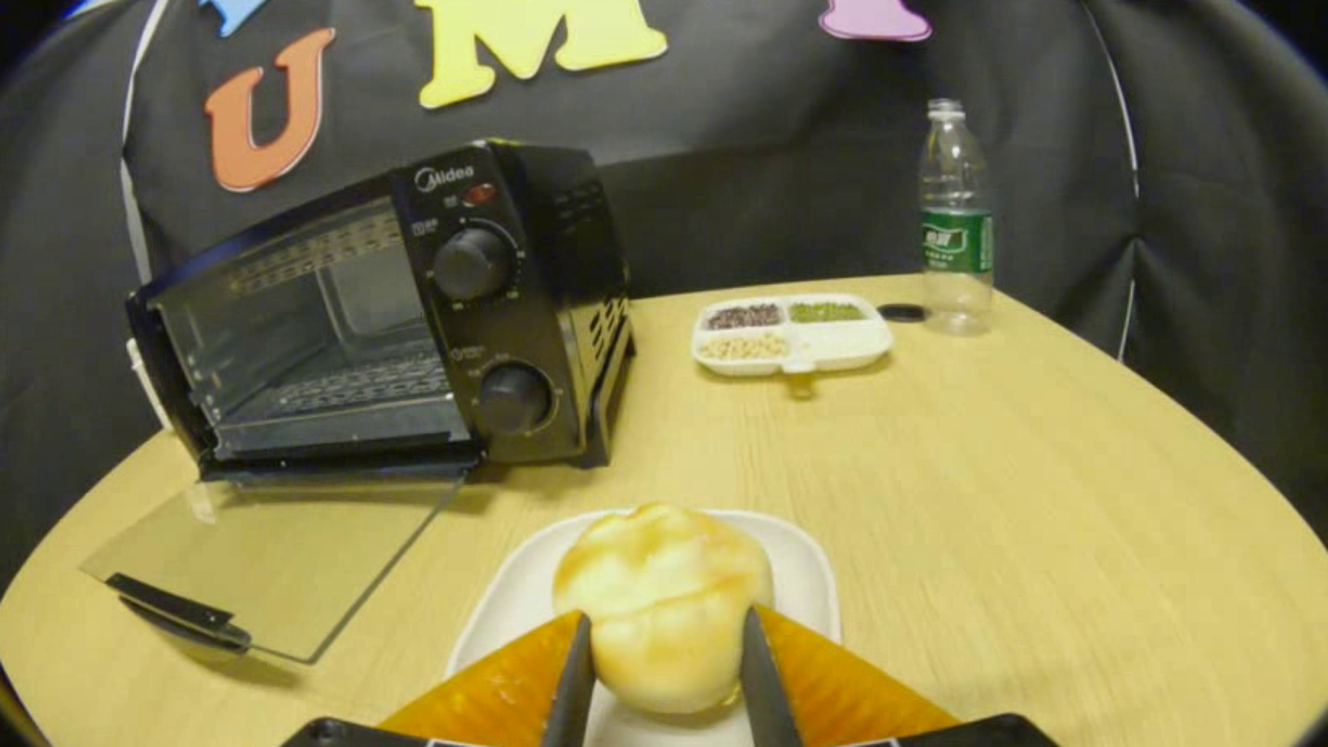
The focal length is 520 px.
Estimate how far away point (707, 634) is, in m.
0.127
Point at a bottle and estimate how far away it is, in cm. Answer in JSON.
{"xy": [953, 170], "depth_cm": 30.7}
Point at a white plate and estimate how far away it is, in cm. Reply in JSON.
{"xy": [824, 343], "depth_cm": 37.4}
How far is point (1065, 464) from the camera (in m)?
0.214
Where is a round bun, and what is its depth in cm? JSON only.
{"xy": [665, 569], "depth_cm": 14.0}
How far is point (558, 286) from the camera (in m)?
0.246
